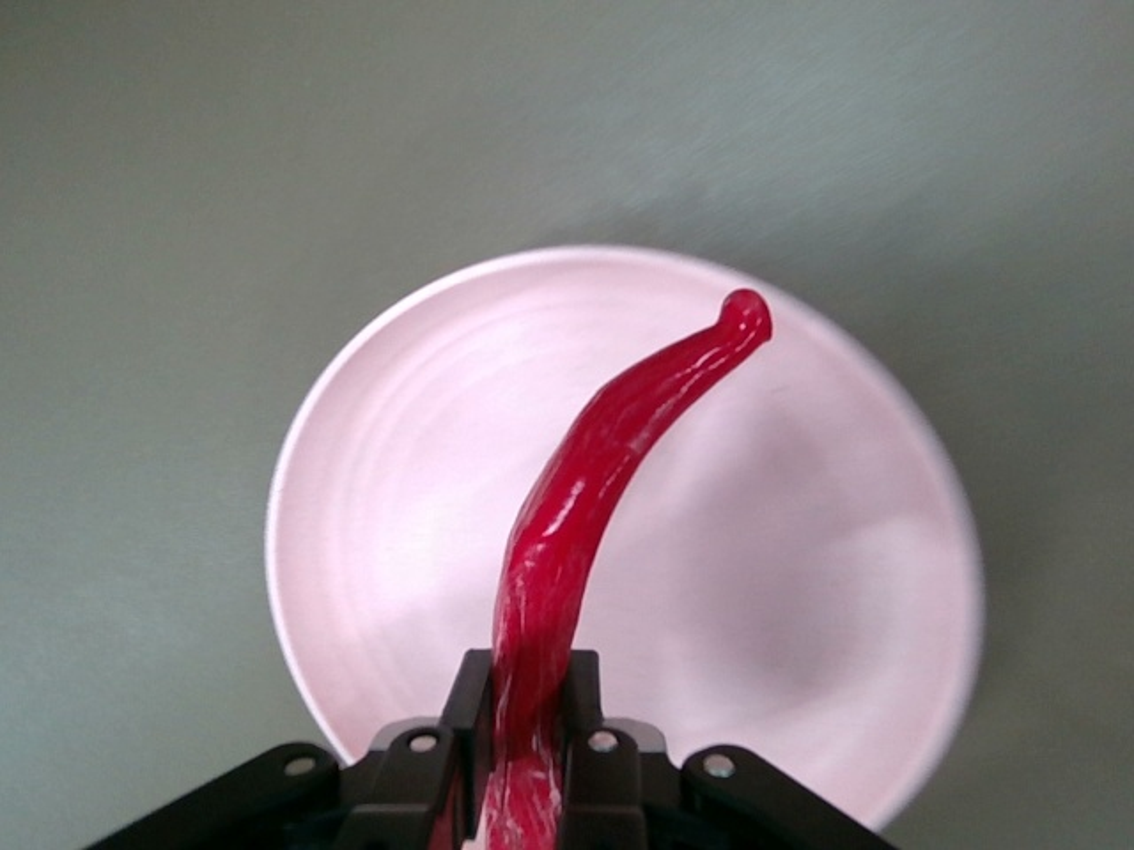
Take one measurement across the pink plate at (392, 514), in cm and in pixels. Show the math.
Physical size ≈ 19.3 cm
Edges: (275, 475), (980, 568)
Size in the image = √((980 − 275)² + (568 − 475)²) = 711 px
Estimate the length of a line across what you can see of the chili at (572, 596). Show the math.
Physical size ≈ 10.4 cm
Edges: (482, 808), (681, 341)
Size in the image = √((681 − 482)² + (808 − 341)²) = 508 px
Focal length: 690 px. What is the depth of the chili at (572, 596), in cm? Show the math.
Distance = focal length × physical size ÷ size in the image = 690 × 10.4 ÷ 508 = 14.1 cm
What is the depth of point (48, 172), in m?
0.22
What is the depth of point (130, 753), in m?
0.27
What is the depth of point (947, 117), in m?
0.16
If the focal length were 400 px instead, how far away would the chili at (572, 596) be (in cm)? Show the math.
Distance = focal length × physical size ÷ size in the image = 400 × 10.4 ÷ 508 = 8.2 cm
